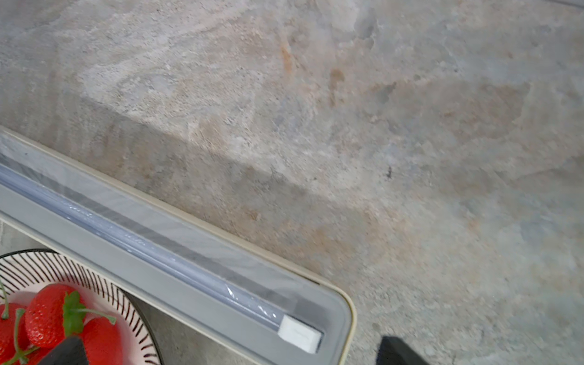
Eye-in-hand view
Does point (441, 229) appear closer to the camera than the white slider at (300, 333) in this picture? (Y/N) N
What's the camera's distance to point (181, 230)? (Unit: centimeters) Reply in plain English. Measured from the camera, point (181, 230) is 18.1 cm away.
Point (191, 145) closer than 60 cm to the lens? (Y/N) Y
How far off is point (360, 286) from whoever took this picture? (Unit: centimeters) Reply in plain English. The camera's distance to point (360, 286) comes out to 23.8 cm.
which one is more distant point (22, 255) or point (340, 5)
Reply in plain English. Looking at point (22, 255) and point (340, 5), the one further back is point (340, 5).
